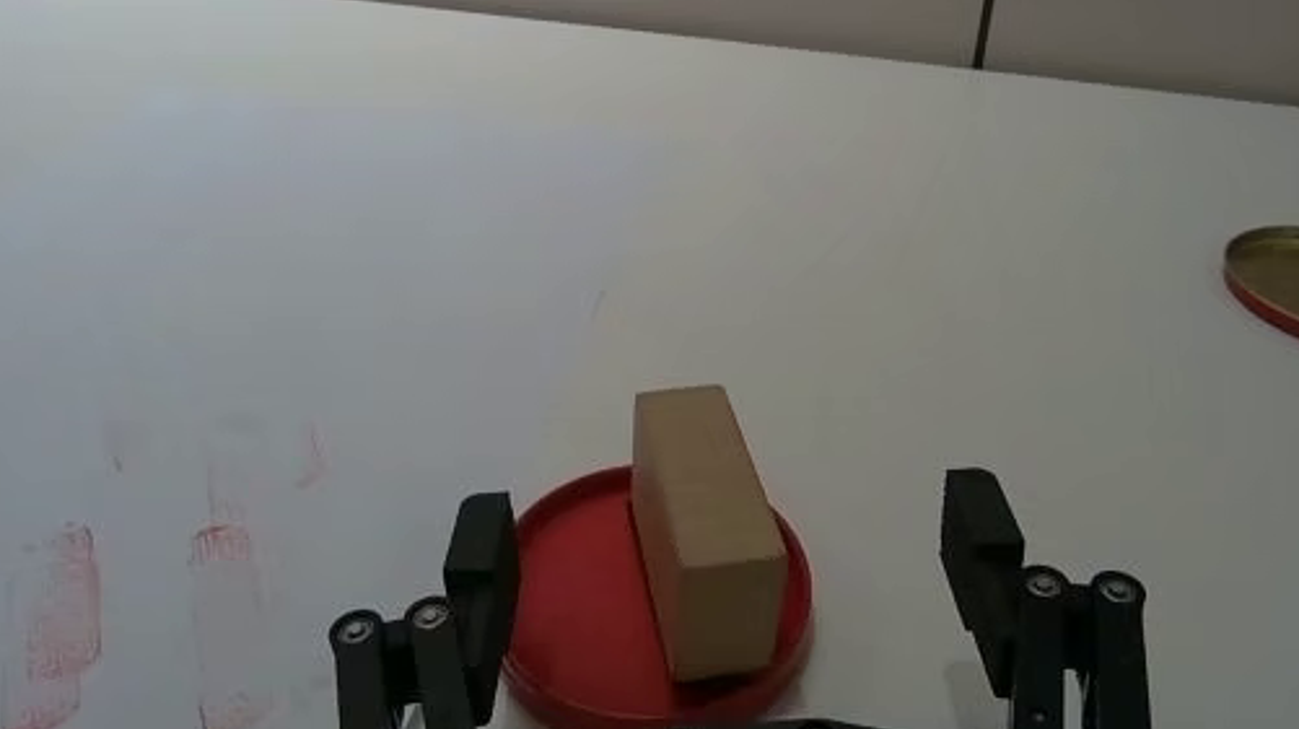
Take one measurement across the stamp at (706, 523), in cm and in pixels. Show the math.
True size ≈ 5.3 cm
Opposite edges: (680, 387), (737, 675)
Size in pixels = sqrt((737 - 680)^2 + (675 - 387)^2) = 294 px
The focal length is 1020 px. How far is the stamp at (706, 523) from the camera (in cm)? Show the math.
Distance from the camera = focal length * true size / size in pixels = 1020 * 5.3 / 294 = 18.4 cm
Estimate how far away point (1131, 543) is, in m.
0.228
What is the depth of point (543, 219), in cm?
34.3
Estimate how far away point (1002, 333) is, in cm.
29.7
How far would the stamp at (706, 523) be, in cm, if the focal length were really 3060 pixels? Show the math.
Distance from the camera = focal length * true size / size in pixels = 3060 * 5.3 / 294 = 55.2 cm
